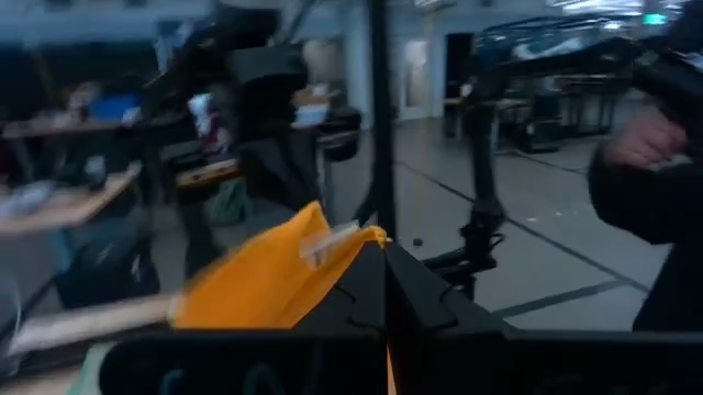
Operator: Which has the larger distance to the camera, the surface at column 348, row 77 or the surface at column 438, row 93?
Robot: the surface at column 438, row 93
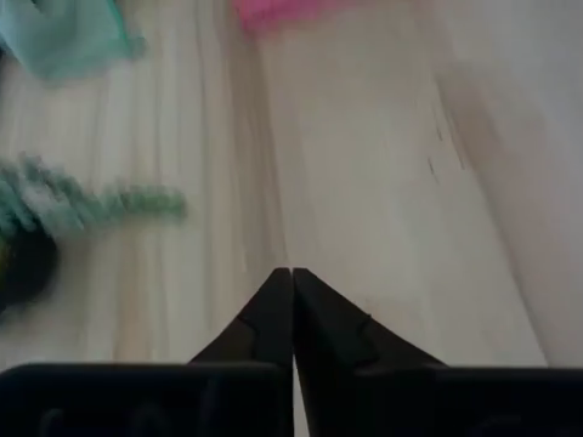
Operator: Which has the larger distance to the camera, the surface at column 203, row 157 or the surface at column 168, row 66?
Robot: the surface at column 168, row 66
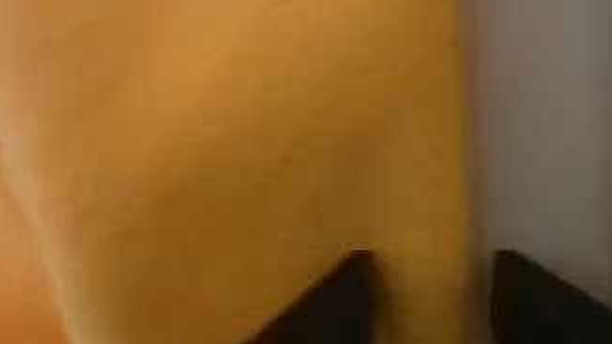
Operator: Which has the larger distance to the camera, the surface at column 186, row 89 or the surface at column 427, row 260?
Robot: the surface at column 186, row 89
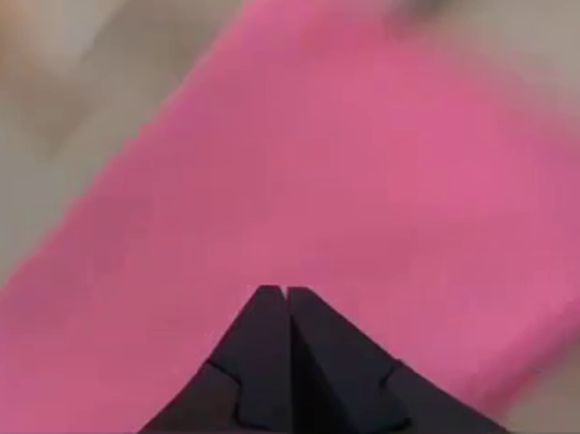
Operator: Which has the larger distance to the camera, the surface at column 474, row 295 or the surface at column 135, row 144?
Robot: the surface at column 135, row 144
